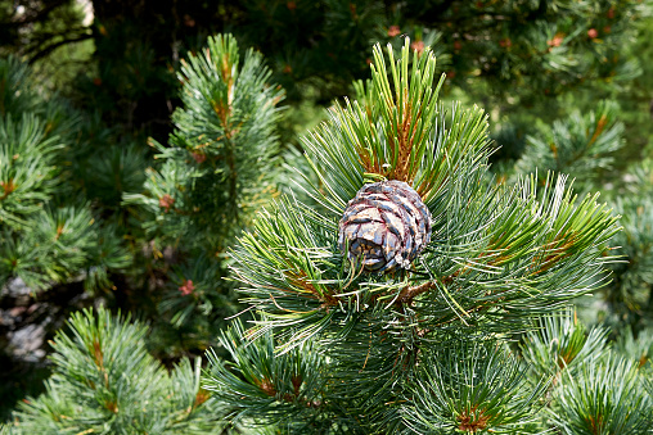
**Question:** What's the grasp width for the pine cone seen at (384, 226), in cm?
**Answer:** About 5.5 centimetres

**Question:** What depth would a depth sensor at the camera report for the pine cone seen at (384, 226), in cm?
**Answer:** About 50.5 centimetres

